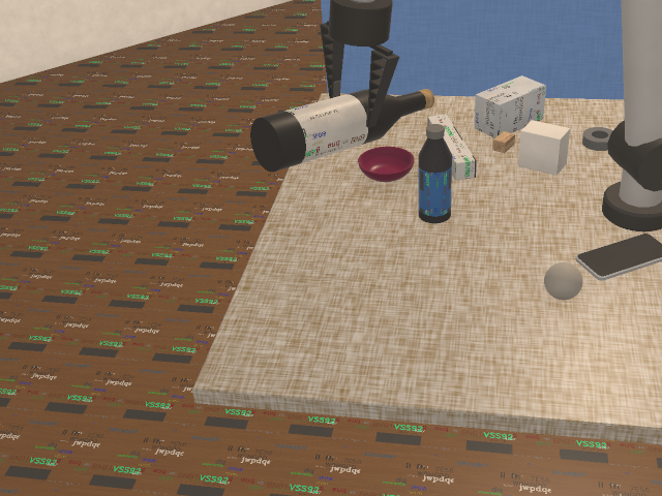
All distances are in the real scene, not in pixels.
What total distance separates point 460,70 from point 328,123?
0.90 m

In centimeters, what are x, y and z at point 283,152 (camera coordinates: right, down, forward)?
(-6.3, -12.7, 116.6)

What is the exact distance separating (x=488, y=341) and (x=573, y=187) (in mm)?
461

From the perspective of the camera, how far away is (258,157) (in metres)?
1.22

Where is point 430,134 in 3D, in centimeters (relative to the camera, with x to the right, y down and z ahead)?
(16.4, -18.6, 143.9)

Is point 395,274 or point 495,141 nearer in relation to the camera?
point 395,274

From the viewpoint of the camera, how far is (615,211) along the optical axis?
4.804 ft

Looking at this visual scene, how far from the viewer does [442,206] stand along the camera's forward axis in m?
1.50

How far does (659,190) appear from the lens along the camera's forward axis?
144.6cm

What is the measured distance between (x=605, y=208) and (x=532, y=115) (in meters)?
0.36

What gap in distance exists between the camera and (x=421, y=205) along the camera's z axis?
1514 mm

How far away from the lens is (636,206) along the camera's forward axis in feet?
4.79

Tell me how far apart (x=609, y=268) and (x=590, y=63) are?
742 millimetres

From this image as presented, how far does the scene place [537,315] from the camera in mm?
1301

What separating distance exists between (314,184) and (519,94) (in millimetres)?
455

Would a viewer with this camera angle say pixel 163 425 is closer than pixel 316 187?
No

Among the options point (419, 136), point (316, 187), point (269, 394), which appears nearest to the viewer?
point (269, 394)

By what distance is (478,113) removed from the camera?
177.0cm

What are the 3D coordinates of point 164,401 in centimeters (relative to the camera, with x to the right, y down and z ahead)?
(-43.7, 40.4, 230.3)

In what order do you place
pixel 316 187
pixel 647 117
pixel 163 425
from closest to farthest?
pixel 647 117
pixel 316 187
pixel 163 425

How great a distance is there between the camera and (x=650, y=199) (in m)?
1.45

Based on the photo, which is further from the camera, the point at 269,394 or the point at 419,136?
the point at 419,136

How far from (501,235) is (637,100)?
30.5cm
